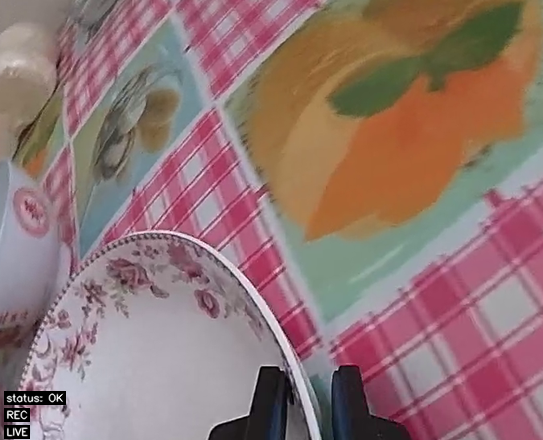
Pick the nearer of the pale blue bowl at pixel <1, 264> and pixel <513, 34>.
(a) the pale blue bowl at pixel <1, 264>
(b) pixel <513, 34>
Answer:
(b) pixel <513, 34>
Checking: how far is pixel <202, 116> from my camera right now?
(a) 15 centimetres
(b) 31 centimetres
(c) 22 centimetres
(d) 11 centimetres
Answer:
(c) 22 centimetres
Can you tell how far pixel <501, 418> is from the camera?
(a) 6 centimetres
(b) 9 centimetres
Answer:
(b) 9 centimetres
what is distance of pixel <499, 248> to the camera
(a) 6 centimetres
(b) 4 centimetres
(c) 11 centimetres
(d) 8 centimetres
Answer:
(c) 11 centimetres
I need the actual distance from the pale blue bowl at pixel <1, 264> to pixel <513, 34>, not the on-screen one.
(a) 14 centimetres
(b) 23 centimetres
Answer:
(b) 23 centimetres
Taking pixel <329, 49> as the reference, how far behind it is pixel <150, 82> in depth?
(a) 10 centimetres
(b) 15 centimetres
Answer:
(a) 10 centimetres
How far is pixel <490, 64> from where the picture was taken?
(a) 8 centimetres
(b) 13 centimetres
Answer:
(b) 13 centimetres
